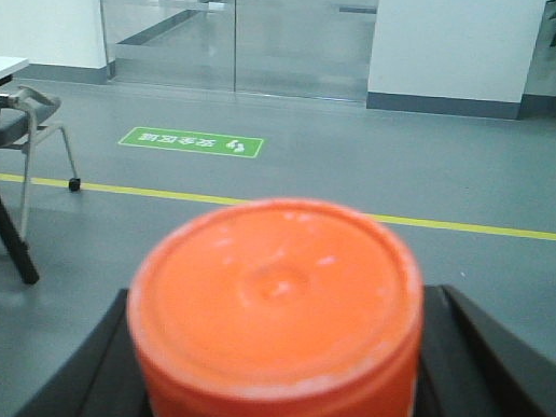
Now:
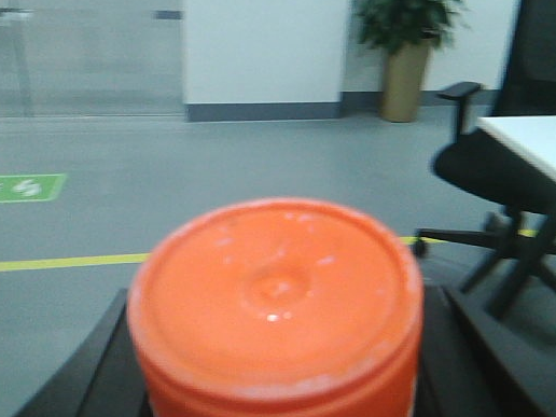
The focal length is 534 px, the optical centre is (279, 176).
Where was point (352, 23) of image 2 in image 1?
[544, 25]
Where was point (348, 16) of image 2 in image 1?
[540, 18]
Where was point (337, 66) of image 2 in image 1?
[525, 66]
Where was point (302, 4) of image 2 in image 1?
[495, 3]
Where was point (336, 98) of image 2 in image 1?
[517, 99]
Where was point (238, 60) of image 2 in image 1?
[422, 54]
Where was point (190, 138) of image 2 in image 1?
[366, 122]
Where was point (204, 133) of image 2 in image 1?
[379, 119]
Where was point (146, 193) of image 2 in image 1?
[322, 163]
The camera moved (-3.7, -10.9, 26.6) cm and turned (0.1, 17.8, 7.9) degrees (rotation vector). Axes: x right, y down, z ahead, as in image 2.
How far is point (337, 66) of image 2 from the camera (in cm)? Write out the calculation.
Same point in image 1: (525, 66)
Lens distortion: small
Corrected for the turn = (525, 66) rotated by (-0.1, -17.8, -7.9) degrees = (329, 57)
Parallax in y = 57 − 66 = -9 px, too small to triangulate
Depth by eye ≈ 325.3 cm
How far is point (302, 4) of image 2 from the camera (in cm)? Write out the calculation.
Same point in image 1: (495, 3)
Lens distortion: small
Corrected for the turn = (495, 3) rotated by (-0.1, -17.8, -7.9) degrees = (295, 0)
Parallax in x = 295 − 302 = -7 px, too small to triangulate
Depth by eye ≈ 307.4 cm
